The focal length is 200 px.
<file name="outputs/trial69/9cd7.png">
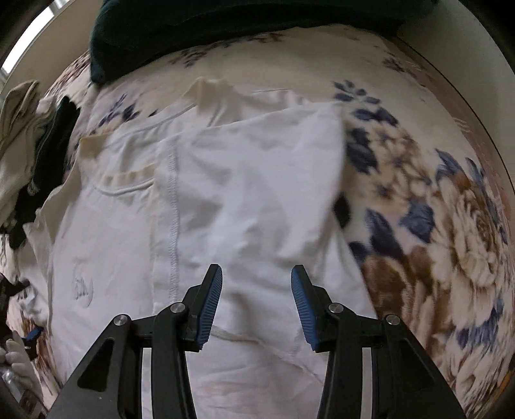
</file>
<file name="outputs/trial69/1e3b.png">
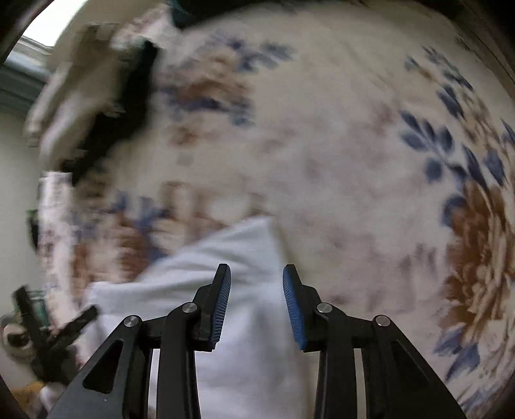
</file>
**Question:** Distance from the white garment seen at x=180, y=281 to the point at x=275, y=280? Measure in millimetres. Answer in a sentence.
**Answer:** In the real scene, the point at x=275, y=280 and the white garment seen at x=180, y=281 are separated by 89 mm, point to point.

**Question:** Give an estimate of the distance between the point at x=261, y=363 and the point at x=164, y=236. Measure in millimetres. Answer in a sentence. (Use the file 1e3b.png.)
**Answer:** A string stretched from the point at x=261, y=363 to the point at x=164, y=236 would measure 162 mm.

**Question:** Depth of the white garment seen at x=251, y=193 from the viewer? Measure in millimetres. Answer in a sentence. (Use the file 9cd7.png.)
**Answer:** The white garment seen at x=251, y=193 has a depth from the camera of 170 mm.

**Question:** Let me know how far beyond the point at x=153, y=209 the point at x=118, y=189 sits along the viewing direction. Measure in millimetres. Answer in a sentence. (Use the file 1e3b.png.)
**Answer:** From the viewpoint, the point at x=118, y=189 is farther than the point at x=153, y=209 by approximately 40 mm.

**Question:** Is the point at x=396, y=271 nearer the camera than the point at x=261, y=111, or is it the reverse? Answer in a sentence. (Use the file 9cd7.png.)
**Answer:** Between the point at x=396, y=271 and the point at x=261, y=111, the one closer to the camera is the point at x=396, y=271.

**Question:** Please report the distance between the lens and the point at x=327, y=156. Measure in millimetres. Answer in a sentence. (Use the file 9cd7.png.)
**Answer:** The distance from the camera to the point at x=327, y=156 is 163 mm.

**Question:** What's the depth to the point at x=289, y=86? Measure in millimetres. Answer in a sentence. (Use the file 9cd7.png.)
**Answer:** The distance from the camera to the point at x=289, y=86 is 212 mm.

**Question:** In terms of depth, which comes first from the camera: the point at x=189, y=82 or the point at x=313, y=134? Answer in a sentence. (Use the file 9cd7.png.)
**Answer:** Of the point at x=189, y=82 and the point at x=313, y=134, the lower depth value goes to the point at x=313, y=134.

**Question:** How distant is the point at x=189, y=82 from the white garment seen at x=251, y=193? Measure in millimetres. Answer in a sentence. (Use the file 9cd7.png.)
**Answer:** Between the white garment seen at x=251, y=193 and the point at x=189, y=82, the distance is 208 mm.

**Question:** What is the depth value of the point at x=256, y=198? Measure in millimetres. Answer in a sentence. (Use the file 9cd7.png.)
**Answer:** Measured from the camera, the point at x=256, y=198 is 168 mm away.

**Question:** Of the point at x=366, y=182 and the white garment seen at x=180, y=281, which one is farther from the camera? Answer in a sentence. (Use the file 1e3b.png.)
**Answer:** Of the white garment seen at x=180, y=281 and the point at x=366, y=182, the more distant from the viewpoint is the white garment seen at x=180, y=281.

